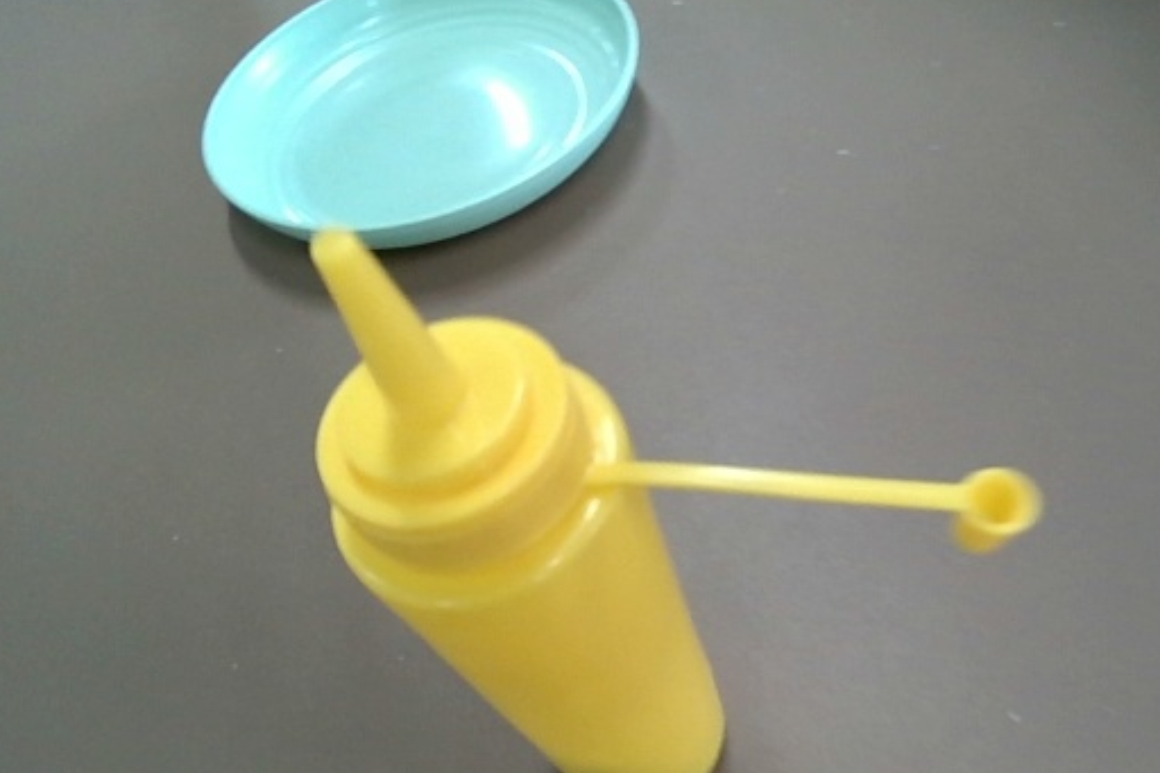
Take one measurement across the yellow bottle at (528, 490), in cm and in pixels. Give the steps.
Physical size ≈ 4.4 cm
Edges: (405, 620), (611, 403)
Size in the image = √((611 − 405)² + (620 − 403)²) = 299 px
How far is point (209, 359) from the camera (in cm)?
35.1
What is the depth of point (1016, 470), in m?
0.276
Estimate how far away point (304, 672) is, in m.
0.274
